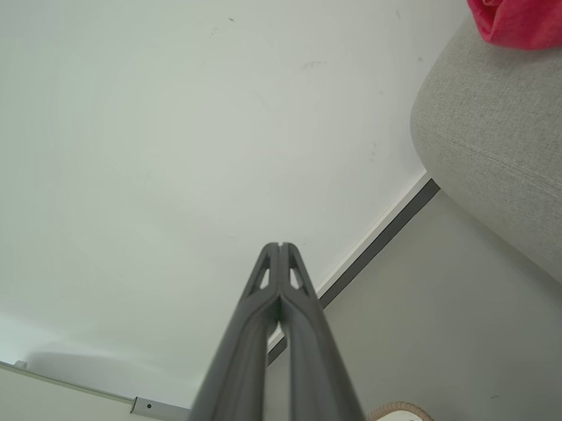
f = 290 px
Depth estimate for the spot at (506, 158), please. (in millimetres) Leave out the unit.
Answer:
235
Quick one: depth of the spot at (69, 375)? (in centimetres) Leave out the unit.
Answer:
93.3
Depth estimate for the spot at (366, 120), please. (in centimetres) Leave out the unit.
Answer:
63.1
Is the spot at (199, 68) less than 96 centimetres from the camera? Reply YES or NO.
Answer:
YES
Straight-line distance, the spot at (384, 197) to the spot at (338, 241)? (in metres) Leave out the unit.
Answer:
0.164
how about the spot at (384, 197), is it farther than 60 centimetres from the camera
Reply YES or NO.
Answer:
YES
